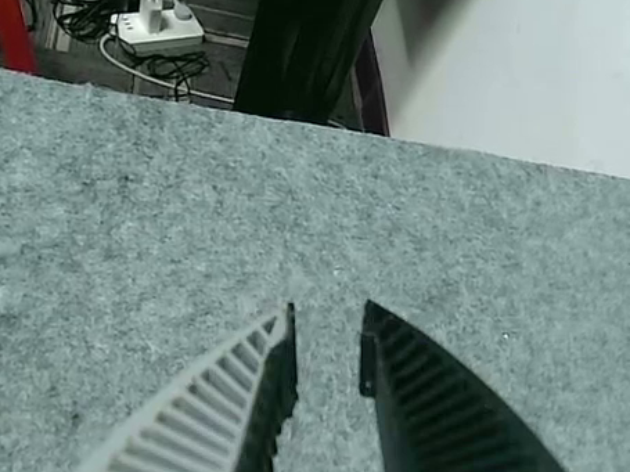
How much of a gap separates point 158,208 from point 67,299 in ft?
0.176

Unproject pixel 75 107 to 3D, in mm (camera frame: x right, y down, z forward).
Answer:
(-107, -58, 291)

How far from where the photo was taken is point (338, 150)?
1.026ft

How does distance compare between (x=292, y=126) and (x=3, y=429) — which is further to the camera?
(x=292, y=126)

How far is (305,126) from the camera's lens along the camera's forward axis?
0.316 meters

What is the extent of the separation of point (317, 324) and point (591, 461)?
137 millimetres

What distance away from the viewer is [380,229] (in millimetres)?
296

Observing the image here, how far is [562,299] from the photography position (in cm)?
30.3

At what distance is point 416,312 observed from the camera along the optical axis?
28.2cm

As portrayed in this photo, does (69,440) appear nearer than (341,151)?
Yes

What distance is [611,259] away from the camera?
0.321 m

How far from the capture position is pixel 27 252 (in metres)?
0.255

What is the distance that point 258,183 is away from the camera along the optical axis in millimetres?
294

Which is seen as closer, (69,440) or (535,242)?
(69,440)

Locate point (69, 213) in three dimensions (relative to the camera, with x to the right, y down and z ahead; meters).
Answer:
(-0.101, -0.009, 0.266)

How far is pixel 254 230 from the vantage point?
0.282m

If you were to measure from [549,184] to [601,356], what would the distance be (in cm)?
9.3

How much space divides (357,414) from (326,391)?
0.052 feet

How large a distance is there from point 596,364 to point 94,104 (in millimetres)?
263

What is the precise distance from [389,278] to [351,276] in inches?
0.72

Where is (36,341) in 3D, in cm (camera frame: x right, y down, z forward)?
(-10.3, 3.9, 24.0)
